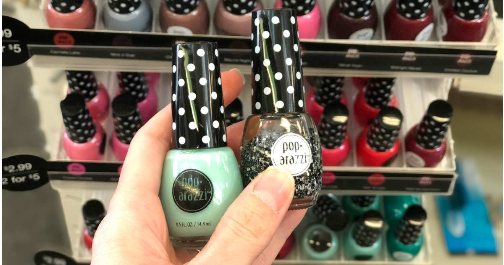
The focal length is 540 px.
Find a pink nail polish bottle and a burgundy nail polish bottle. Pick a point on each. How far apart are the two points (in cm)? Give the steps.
Pink nail polish bottle: pixel (124, 123), depth ≈ 46.3 cm
Burgundy nail polish bottle: pixel (429, 136), depth ≈ 46.2 cm
Gap across the image ≈ 26.4 cm
Depth gap = 46.3 − 46.2 = 0.1 cm
Straight-line distance = √(gap across the image² + depth gap²) = √(26.4² + 0.1²) = 26.4 cm
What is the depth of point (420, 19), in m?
0.422
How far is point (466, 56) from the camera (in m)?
0.422
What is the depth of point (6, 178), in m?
0.509
